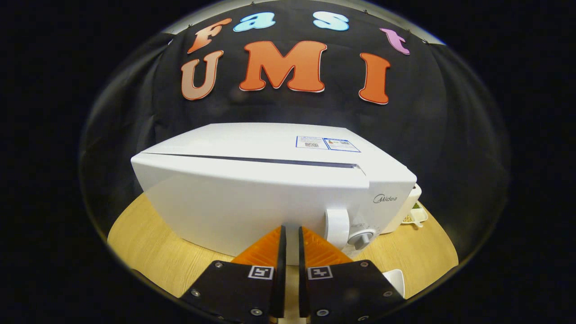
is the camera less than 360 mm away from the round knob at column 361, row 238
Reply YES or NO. YES
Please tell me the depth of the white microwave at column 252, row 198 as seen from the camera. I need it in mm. 131 mm
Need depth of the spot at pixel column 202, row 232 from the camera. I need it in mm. 187 mm
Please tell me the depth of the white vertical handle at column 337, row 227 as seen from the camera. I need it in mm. 119 mm
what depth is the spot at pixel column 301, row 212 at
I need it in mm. 136 mm
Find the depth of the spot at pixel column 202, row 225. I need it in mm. 174 mm
